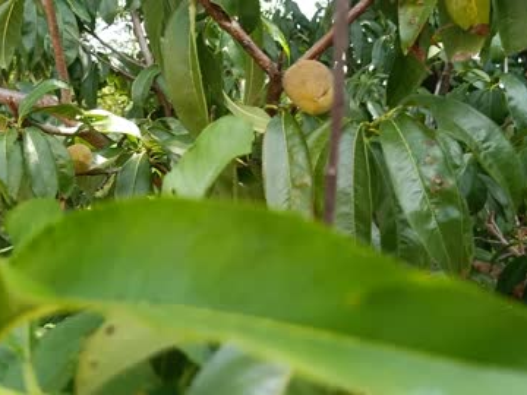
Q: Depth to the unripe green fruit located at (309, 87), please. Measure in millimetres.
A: 1008mm
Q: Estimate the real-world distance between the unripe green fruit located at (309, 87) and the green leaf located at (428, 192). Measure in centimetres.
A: 14cm
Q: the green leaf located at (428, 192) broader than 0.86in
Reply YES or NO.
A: YES
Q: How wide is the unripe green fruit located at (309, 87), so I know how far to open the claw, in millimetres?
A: 47mm
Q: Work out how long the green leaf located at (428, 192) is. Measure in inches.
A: 5in
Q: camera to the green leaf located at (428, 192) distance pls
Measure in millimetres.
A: 942mm
